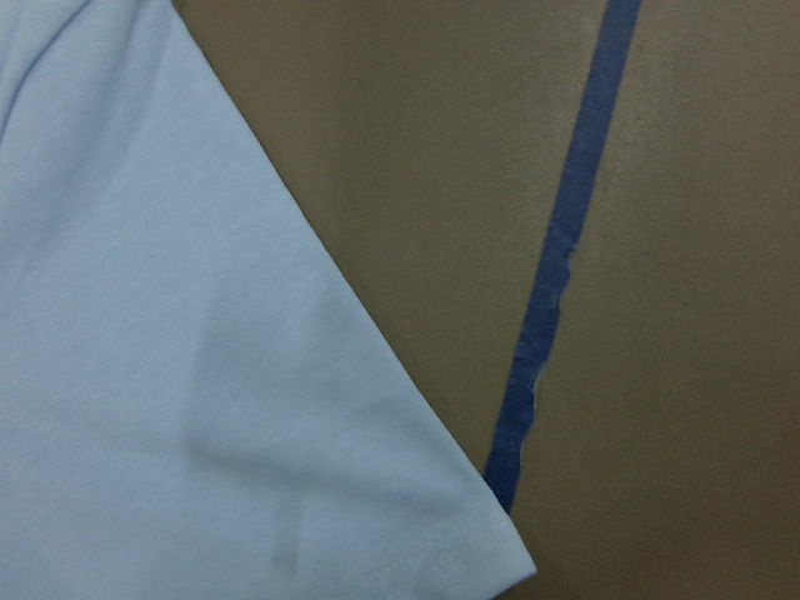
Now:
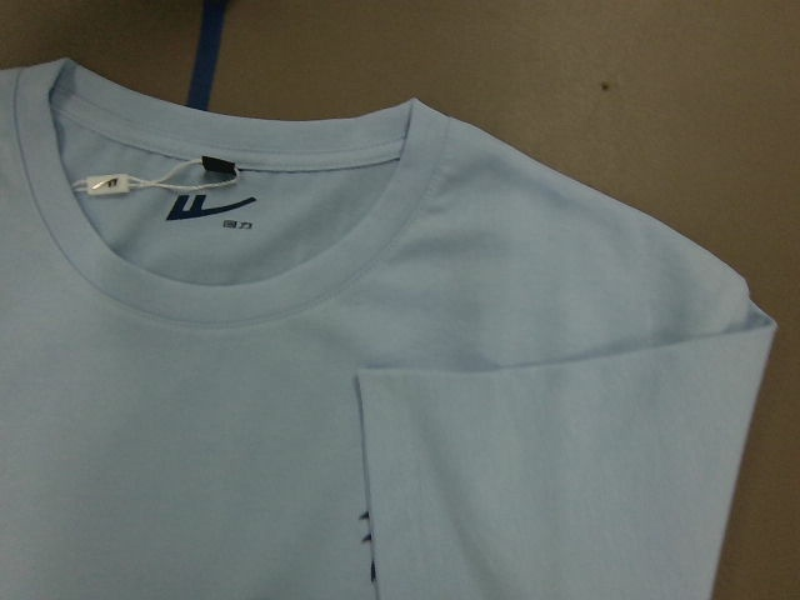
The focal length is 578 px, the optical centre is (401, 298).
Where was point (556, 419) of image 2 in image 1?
out of view
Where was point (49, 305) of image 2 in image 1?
out of view
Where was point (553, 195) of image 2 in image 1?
out of view
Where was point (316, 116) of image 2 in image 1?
out of view
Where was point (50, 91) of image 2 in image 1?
out of view
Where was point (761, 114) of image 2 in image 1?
out of view
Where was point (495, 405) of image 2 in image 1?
out of view
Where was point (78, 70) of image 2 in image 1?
out of view
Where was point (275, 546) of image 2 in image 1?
out of view
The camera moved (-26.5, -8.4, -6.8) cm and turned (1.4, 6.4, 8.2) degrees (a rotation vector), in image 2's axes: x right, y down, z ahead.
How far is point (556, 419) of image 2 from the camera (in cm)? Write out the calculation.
Same point in image 1: out of view, so can't triangulate
Depth by eye ≈ 24.9 cm
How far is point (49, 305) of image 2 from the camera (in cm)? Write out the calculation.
Same point in image 1: out of view, so can't triangulate
Depth by eye ≈ 25.1 cm
